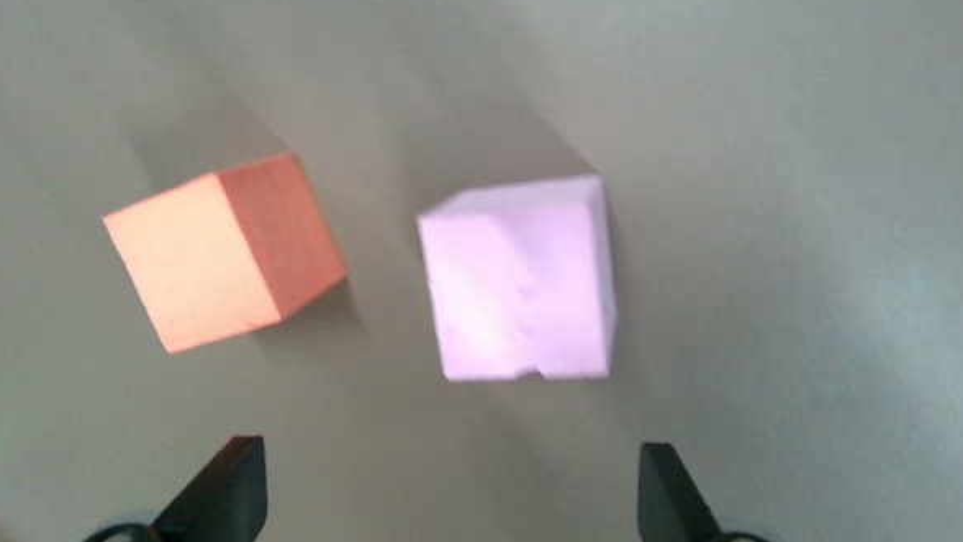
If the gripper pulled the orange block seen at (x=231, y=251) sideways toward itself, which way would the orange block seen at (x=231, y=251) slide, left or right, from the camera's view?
Right

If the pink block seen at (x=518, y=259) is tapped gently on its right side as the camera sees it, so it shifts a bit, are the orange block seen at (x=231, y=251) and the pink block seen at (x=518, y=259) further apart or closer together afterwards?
Closer together

